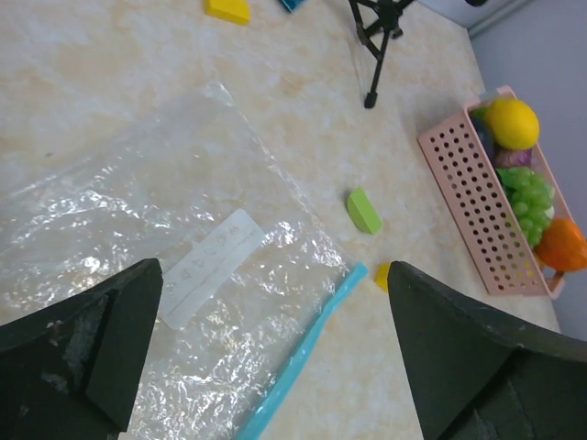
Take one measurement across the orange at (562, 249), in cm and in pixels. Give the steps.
Physical span ≈ 6.8 cm
Opposite edges: (548, 228), (576, 270)
Span in the image = √((576 − 548)² + (270 − 228)²) = 50 px
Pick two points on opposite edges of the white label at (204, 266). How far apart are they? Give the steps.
Physical span ≈ 4.0 cm
Opposite edges: (189, 251), (222, 283)
Span in the image = √((222 − 189)² + (283 − 251)²) = 46 px
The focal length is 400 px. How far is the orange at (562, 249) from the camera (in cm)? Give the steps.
Depth = focal length × physical span ÷ span in the image = 400 × 6.8 ÷ 50 = 54.4 cm
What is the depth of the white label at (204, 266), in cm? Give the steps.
Depth = focal length × physical span ÷ span in the image = 400 × 4.0 ÷ 46 = 34.8 cm
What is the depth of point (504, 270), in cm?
55.9
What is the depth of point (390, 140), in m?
0.55
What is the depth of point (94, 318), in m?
0.09
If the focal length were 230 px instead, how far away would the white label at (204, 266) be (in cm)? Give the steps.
Depth = focal length × physical span ÷ span in the image = 230 × 4.0 ÷ 46 = 20.0 cm
